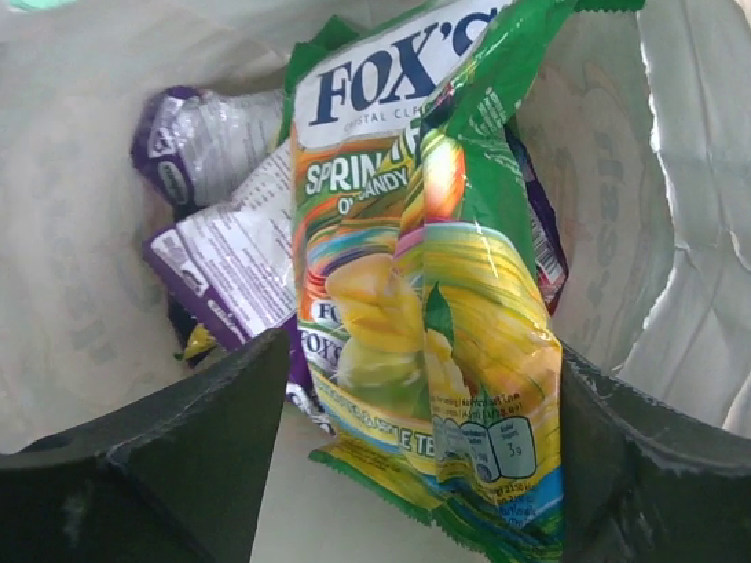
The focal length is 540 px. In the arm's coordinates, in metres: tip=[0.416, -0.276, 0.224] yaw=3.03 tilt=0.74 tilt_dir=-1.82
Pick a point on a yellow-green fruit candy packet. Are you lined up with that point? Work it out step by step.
Yellow-green fruit candy packet: at (442, 325)
Where the gripper would land if lowered straight down: (404, 333)
Gap right in the picture ~ 0.007 m
Gap up in the picture ~ 0.009 m
Picture right, in the arm's axes = (cos(yaw), sin(yaw)) = (cos(3.03), sin(3.03)) = (-0.994, 0.111)
Picture up, in the arm's axes = (-sin(yaw), cos(yaw)) = (-0.111, -0.994)
Move = gap right * picture right + gap up * picture up = 0.007 * (-0.994, 0.111) + 0.009 * (-0.111, -0.994) = (-0.008, -0.008) m
Goal = tip + move = (0.416, -0.276) + (-0.008, -0.008) = (0.408, -0.284) m
Distance to move = sqrt((-0.008)**2 + (-0.008)**2) = 0.011 m
Lined up (within 0.02 m)? 0.011 < 0.02, so yes
